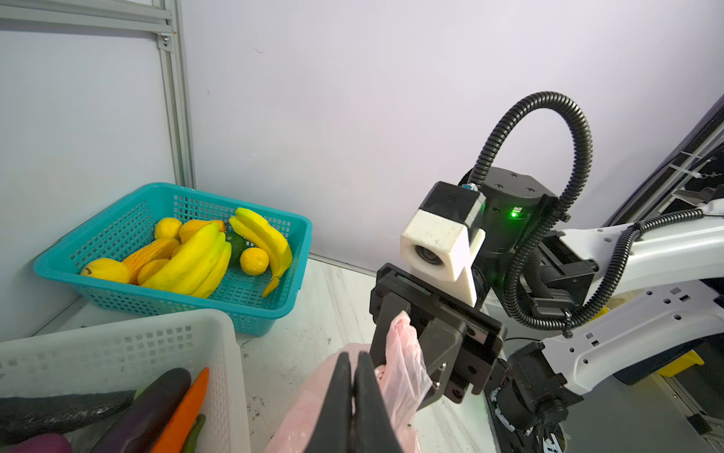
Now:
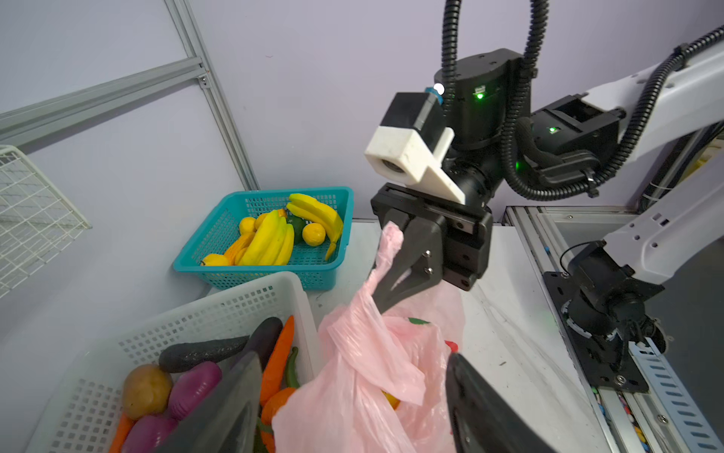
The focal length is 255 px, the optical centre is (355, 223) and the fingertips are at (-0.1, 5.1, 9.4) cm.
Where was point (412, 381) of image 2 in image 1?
out of view
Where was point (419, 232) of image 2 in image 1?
[441, 339]
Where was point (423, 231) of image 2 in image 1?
[445, 340]
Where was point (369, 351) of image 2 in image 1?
out of view
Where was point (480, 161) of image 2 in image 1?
[485, 268]
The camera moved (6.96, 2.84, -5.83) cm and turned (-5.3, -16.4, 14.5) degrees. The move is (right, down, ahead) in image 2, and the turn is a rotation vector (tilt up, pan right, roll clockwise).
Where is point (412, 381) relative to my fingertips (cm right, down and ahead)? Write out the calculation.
In image 1: out of view, so can't triangulate
Depth by eye ~ 19.1 cm
Right of the camera ~ 4.3 cm
Down from the camera ~ 11.1 cm
Offset = (right, down, depth) - fingertips = (4.3, 11.1, 19.1) - (-0.1, 5.1, 9.4) = (4.4, 6.0, 9.7) cm
Between the fingers? no
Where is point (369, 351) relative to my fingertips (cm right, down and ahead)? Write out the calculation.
In image 1: out of view, so can't triangulate
Depth by eye ~ 17.9 cm
Right of the camera ~ 1.0 cm
Down from the camera ~ 8.4 cm
Offset = (right, down, depth) - fingertips = (1.0, 8.4, 17.9) - (-0.1, 5.1, 9.4) = (1.1, 3.3, 8.5) cm
Between the fingers? no
